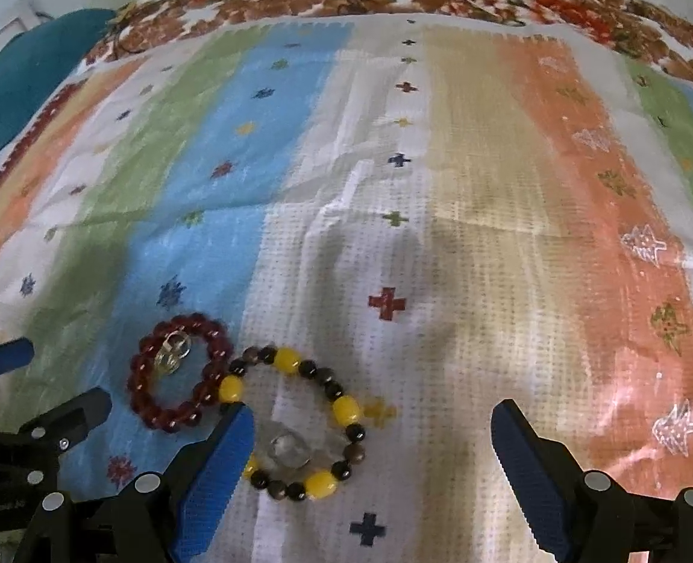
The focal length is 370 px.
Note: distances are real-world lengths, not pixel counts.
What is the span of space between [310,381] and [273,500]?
0.063 metres

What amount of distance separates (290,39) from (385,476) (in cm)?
50.2

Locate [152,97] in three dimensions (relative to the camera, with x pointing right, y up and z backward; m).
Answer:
(-0.247, 0.236, -0.381)

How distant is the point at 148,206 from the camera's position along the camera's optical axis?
276 mm

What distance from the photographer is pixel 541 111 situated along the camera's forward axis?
30.0 cm

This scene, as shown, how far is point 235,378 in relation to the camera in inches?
7.35

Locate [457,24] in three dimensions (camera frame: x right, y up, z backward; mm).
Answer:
(148, 376, -424)

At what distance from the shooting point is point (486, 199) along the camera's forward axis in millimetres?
232

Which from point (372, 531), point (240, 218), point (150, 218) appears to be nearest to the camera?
point (372, 531)

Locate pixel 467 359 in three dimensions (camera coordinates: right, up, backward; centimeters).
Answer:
(6.1, -3.9, -17.8)

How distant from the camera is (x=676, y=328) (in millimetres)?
172

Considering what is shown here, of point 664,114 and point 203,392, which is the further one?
point 664,114

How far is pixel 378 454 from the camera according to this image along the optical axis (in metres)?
0.159

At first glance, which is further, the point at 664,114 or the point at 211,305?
the point at 664,114

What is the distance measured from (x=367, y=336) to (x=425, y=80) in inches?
10.77

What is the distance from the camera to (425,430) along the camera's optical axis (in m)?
0.162

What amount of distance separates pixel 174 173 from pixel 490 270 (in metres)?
0.266

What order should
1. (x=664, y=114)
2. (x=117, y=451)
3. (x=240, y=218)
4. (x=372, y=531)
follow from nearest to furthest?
(x=372, y=531), (x=117, y=451), (x=240, y=218), (x=664, y=114)

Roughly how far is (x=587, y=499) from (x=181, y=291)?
0.235 meters

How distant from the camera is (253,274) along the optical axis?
0.730ft

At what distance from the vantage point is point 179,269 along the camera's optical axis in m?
0.234

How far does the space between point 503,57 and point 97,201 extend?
0.471 meters

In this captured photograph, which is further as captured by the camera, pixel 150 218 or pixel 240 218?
pixel 150 218
